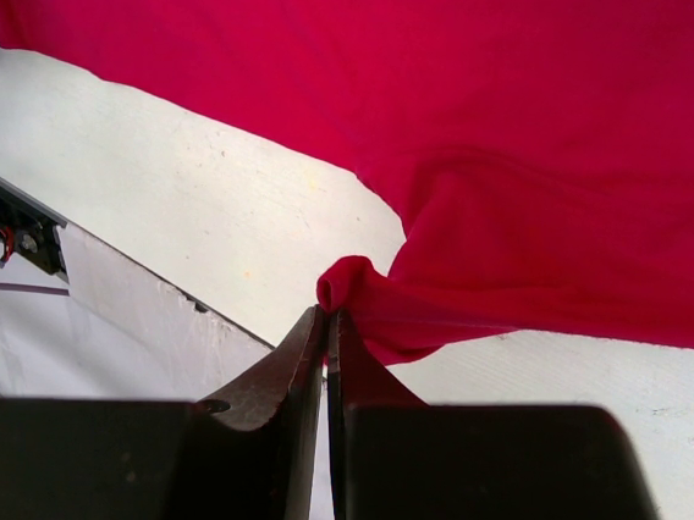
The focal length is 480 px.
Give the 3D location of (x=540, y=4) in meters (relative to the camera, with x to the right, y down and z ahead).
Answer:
(0.070, -0.093, 0.172)

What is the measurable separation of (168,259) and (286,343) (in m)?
0.293

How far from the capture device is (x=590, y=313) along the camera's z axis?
20.4cm

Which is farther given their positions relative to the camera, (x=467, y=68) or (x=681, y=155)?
(x=467, y=68)

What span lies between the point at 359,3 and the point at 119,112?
0.647 feet

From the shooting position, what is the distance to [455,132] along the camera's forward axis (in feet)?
0.682

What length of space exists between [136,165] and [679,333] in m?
0.334

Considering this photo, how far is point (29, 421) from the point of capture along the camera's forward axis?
0.105 ft

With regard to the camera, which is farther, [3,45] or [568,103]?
[3,45]

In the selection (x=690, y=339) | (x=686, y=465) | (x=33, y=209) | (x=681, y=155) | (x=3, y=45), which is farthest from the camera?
(x=33, y=209)

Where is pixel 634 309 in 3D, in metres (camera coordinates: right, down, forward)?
(0.120, 0.021, 0.197)

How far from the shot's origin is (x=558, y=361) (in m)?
0.237

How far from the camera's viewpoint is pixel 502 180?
0.206 metres

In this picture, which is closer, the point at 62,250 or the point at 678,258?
the point at 678,258

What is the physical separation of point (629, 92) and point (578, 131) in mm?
21

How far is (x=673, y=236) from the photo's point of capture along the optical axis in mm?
181

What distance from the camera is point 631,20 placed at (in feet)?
0.530

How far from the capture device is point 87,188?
385mm

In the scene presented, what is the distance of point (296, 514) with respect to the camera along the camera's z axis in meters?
0.065

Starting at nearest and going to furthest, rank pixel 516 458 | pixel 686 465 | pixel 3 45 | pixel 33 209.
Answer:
1. pixel 516 458
2. pixel 686 465
3. pixel 3 45
4. pixel 33 209

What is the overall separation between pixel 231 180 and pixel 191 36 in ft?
0.270

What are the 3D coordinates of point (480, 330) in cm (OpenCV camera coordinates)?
(6.8, 3.6, 24.4)

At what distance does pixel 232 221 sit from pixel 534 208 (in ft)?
0.622
